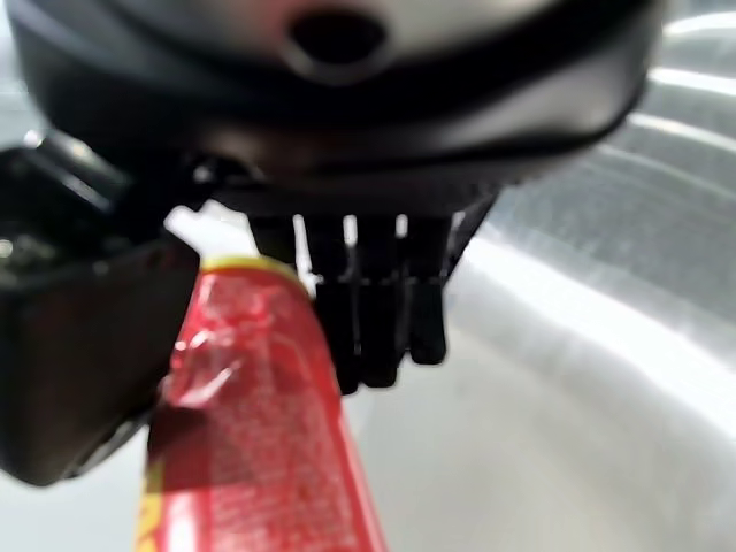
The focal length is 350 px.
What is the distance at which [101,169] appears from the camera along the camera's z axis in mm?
54

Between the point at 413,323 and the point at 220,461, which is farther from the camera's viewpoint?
the point at 413,323

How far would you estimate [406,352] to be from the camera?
0.134 m

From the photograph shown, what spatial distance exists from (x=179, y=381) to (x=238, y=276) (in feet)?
0.114

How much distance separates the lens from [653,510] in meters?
0.180

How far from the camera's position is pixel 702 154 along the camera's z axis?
20.9cm

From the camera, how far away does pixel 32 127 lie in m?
0.641

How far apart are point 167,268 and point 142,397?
3.1 cm

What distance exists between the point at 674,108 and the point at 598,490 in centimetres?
23.8

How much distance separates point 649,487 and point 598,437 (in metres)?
0.032

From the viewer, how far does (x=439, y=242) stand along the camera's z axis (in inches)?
4.35

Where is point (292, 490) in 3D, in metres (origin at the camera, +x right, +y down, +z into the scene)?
(-0.016, 0.043, 0.073)

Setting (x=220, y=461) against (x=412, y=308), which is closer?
(x=220, y=461)

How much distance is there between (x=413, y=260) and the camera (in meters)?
0.117

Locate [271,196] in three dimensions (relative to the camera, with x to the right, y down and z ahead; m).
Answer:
(-0.019, -0.019, 0.071)

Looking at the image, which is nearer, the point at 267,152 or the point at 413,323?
the point at 267,152

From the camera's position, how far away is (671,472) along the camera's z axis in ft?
0.612
